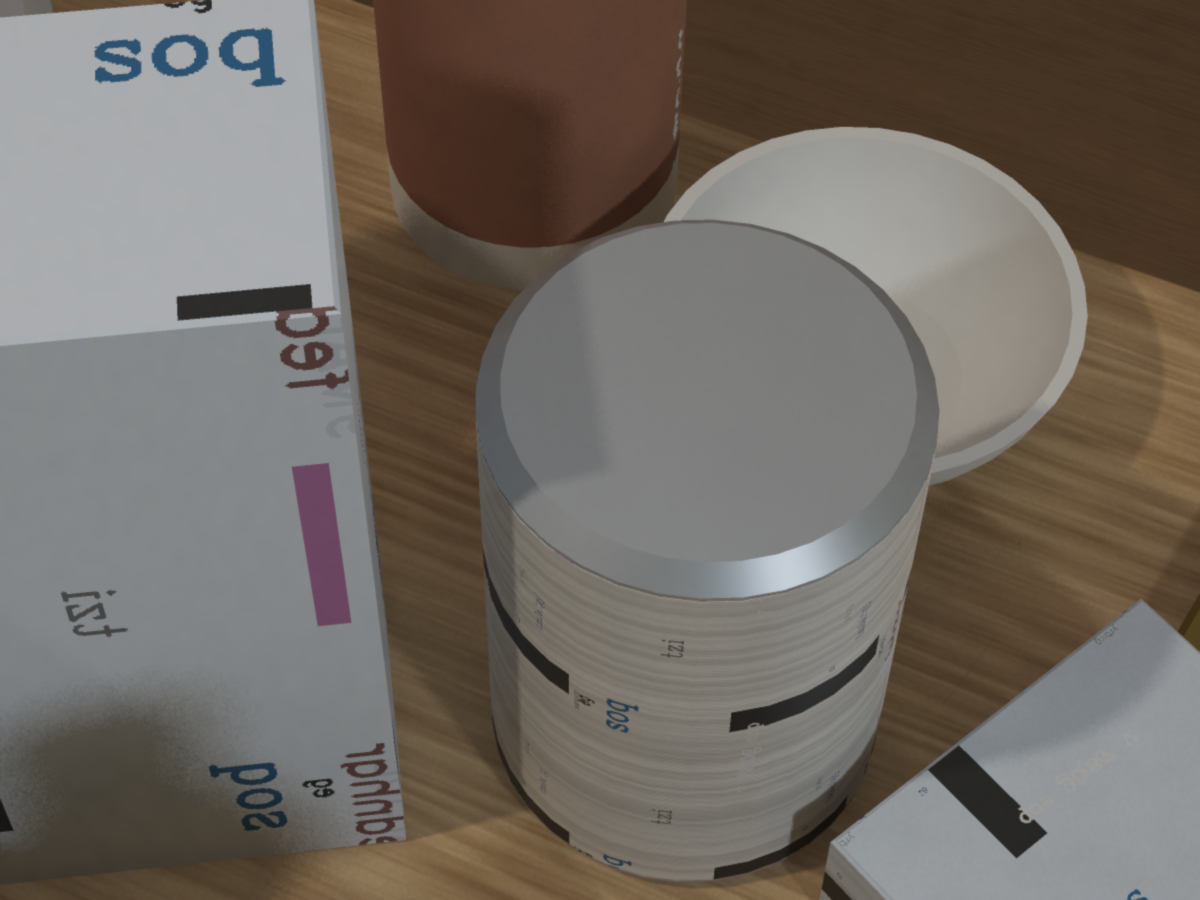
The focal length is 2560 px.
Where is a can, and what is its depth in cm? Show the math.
Pixel: (697, 540)
Edge pixels: (480, 507), (905, 592)
Size in the image = √((905 - 480)² + (592 - 507)²) = 433 px
Physical size ≈ 7.2 cm
Distance from the camera = focal length · physical size / size in the image = 2560 · 7.2 / 433 = 42.6 cm
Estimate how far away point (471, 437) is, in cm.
53.2
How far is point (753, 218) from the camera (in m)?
0.542
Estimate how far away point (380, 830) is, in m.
0.475
